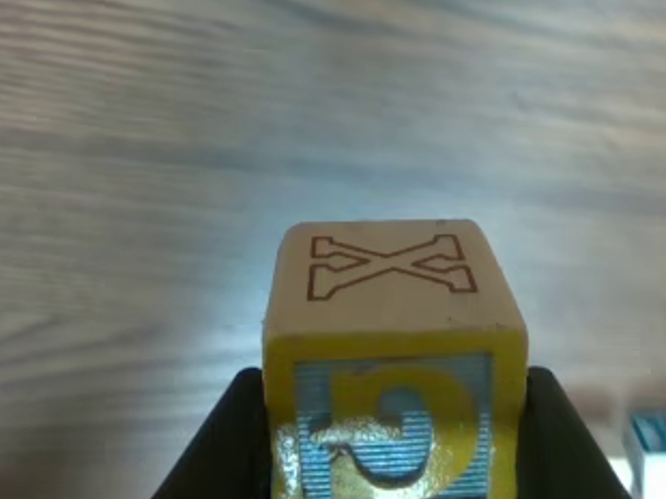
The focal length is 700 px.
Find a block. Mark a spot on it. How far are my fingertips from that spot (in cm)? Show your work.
Where the fingertips would meet: pixel (375, 410), depth ≈ 9.5 cm
Block: pixel (396, 336), depth ≈ 7.9 cm
Forward = object depth - fingertip depth = 7.9 - 9.5 = -1.6 cm
Right of the fingertips ≈ 0.2 cm
Down from the fingertips ≈ -1.4 cm
Straight-line distance = √(forward² + right² + down²) = √((-1.6)² + 0.2² + (-1.4)²) = 2.1 cm
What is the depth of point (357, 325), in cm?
7.9
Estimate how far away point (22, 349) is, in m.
0.335
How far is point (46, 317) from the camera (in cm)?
32.8
